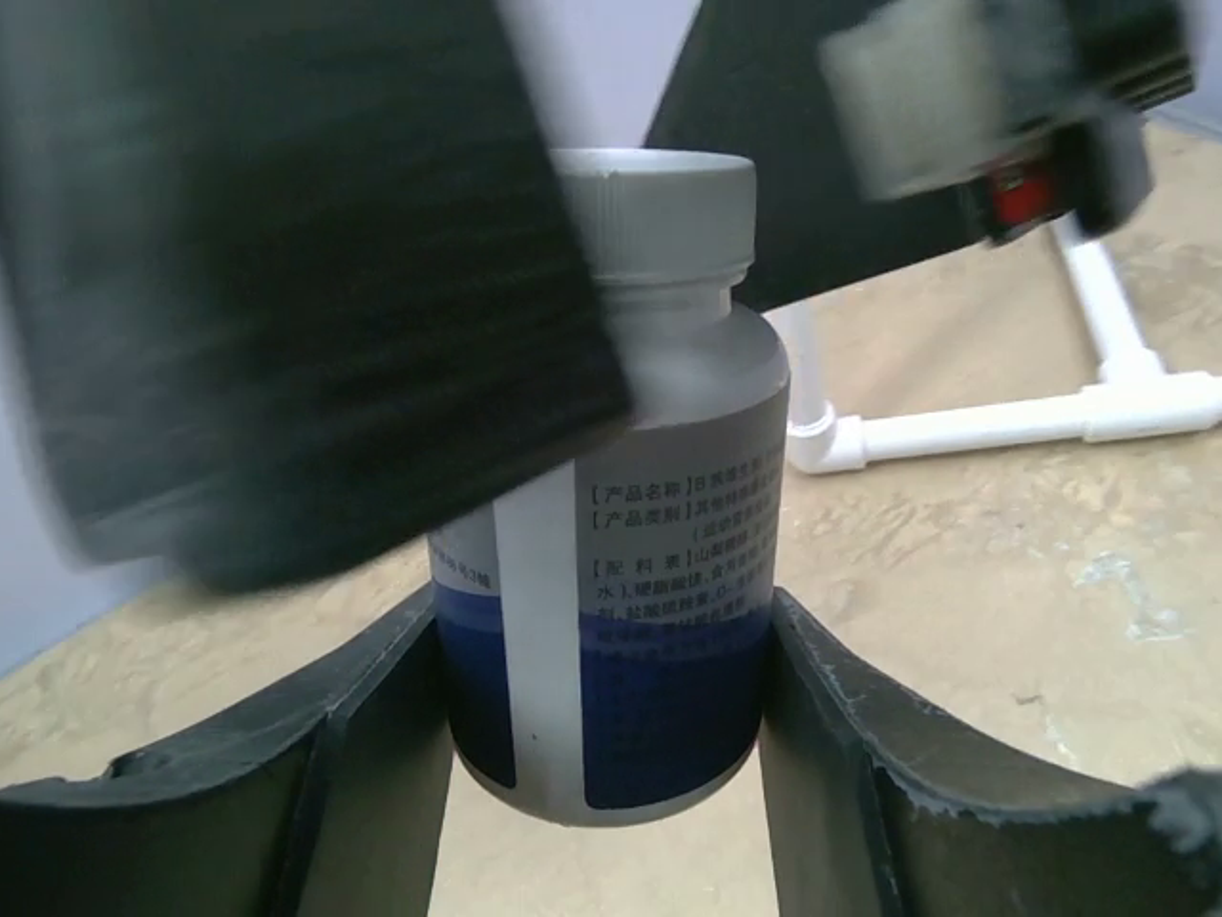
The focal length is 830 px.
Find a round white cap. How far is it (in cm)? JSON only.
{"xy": [661, 201], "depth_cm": 8.7}
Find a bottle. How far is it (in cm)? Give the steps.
Location: (604, 572)
Edge pixels: (582, 823), (632, 149)
Apparent span = sqrt((632 - 582)**2 + (823 - 149)**2) = 676 px
Actual span ~ 8.6 cm
Distance from the camera = focal length * actual span / apparent span = 830 * 8.6 / 676 = 10.6 cm
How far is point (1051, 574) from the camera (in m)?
0.448
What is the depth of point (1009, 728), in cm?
40.5
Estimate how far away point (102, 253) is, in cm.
6.4
